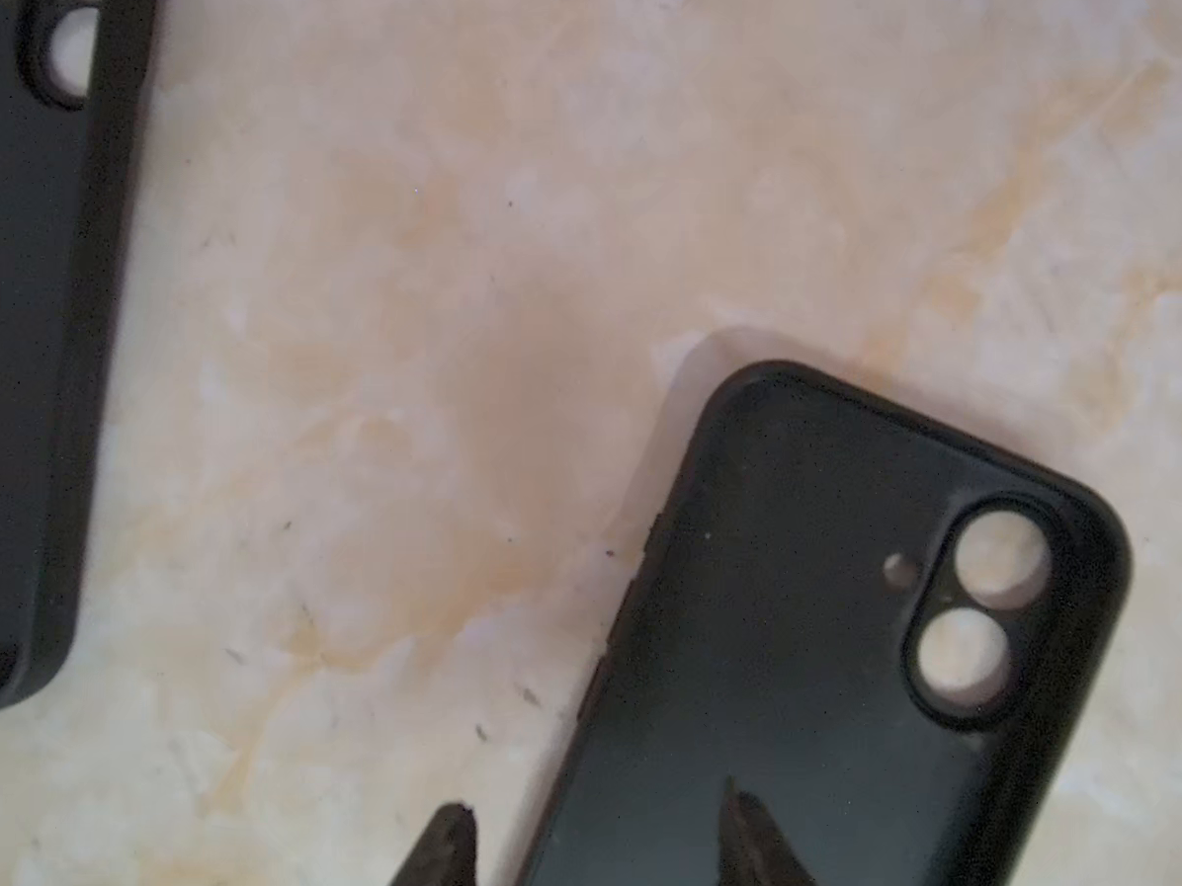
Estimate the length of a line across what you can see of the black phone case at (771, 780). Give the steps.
Actual size ≈ 7.8 cm
Edge pixels: (583, 704), (1007, 875)
Apparent size = √((1007 − 583)² + (875 − 704)²) = 457 px
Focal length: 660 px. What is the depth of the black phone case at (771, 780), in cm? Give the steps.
Depth = focal length × actual size / apparent size = 660 × 7.8 / 457 = 11.3 cm
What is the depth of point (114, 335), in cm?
12.7
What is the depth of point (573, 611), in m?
0.123
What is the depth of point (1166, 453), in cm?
12.0
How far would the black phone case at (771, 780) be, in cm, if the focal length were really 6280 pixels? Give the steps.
Depth = focal length × actual size / apparent size = 6280 × 7.8 / 457 = 107.2 cm
